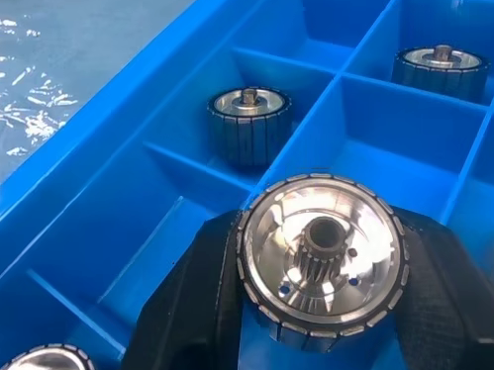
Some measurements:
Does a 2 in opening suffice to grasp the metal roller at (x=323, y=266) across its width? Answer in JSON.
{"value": true}
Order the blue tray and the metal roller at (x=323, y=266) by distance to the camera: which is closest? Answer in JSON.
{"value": "metal roller"}
